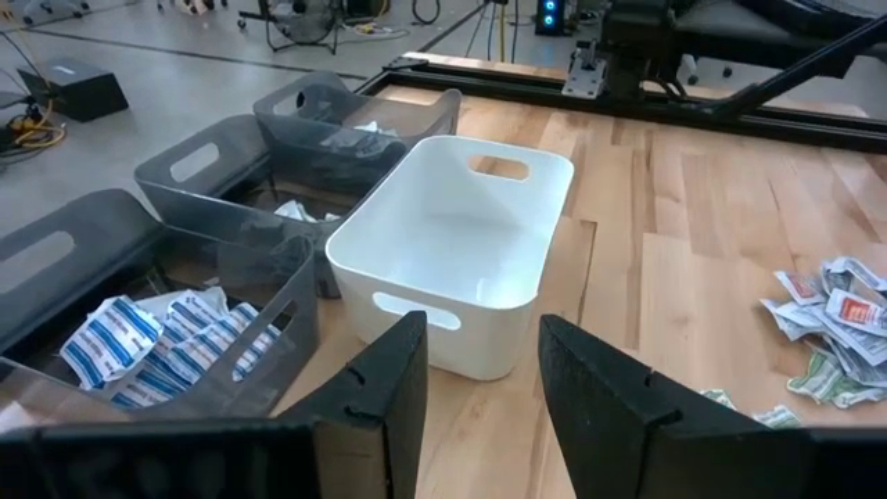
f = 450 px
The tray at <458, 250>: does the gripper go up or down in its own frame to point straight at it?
Down.
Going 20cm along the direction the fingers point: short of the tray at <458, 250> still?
Yes.
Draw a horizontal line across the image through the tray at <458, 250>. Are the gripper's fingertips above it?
No.
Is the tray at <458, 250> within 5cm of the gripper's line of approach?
No.
